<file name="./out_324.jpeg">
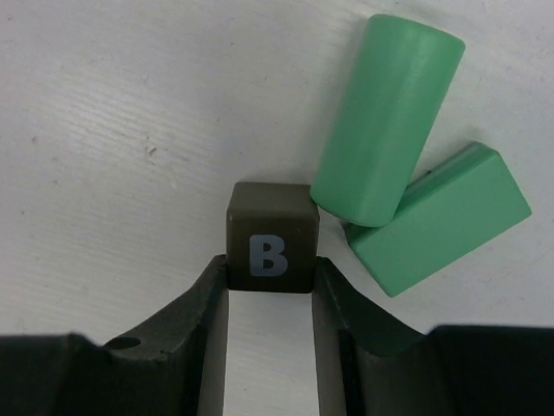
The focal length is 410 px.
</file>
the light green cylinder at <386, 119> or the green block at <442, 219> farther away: The green block
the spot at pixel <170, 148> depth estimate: 14.9 cm
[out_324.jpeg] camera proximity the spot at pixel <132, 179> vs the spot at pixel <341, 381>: The spot at pixel <341, 381>
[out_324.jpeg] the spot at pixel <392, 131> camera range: 11.9 cm
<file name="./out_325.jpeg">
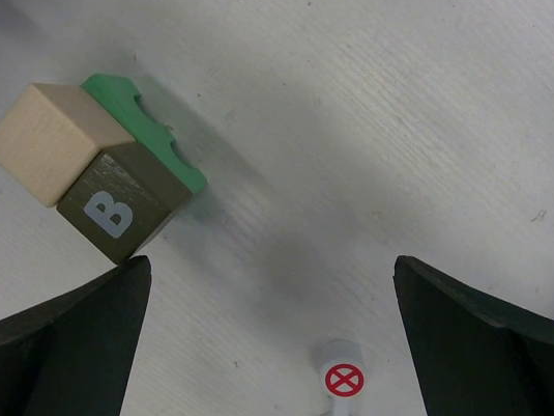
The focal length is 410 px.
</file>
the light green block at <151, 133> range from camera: 16.6 cm
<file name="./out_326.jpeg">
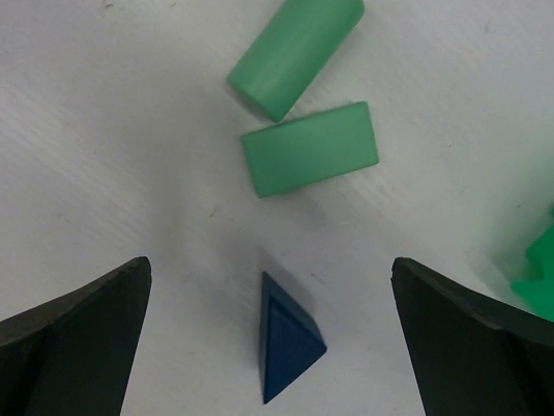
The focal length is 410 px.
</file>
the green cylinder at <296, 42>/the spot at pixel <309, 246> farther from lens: The spot at pixel <309, 246>
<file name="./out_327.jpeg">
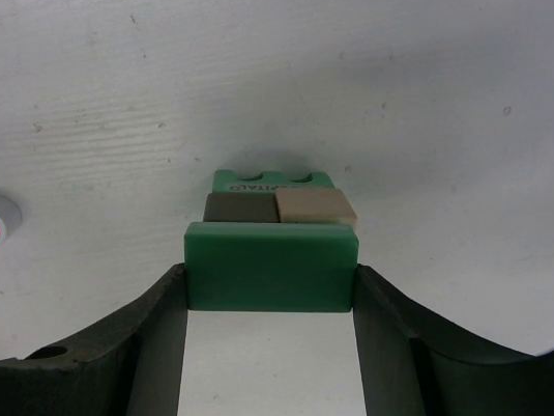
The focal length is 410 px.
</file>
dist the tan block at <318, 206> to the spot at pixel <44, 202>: 13.9 cm
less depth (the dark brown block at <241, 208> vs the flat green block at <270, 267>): The flat green block
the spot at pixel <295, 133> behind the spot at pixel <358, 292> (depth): 7.2 cm
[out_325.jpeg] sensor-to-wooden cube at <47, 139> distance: 13.0 cm
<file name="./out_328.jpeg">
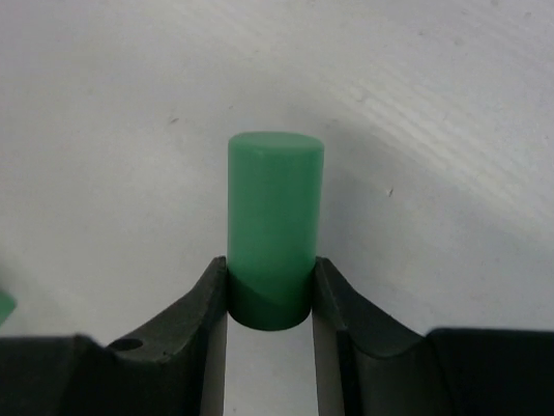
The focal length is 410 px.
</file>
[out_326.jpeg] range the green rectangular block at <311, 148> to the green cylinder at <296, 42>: 4.5 cm
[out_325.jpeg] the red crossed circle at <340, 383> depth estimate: 18.9 cm
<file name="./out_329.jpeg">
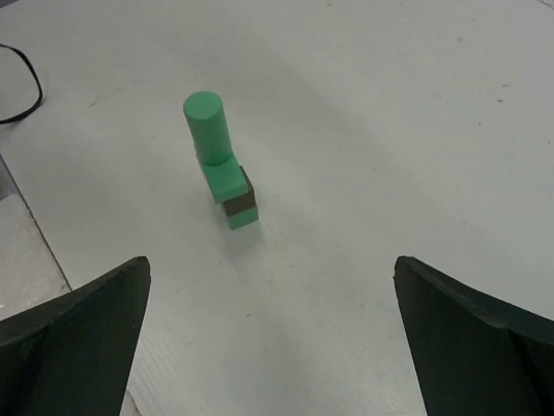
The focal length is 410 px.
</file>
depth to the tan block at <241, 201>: 35.6 cm
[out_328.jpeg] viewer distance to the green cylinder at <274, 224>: 12.0 cm
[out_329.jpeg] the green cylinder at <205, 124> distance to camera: 29.8 cm
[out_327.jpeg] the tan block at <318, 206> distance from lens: 16.1 cm
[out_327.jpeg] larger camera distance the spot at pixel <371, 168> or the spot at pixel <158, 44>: The spot at pixel <371, 168>
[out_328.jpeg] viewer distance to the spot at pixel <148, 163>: 18.8 cm
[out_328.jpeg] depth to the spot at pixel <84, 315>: 20.6 cm
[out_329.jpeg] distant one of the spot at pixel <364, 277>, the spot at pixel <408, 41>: The spot at pixel <408, 41>
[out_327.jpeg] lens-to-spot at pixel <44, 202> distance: 20.3 cm
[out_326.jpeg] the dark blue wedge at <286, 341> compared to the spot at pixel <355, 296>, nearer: The dark blue wedge at <286, 341>
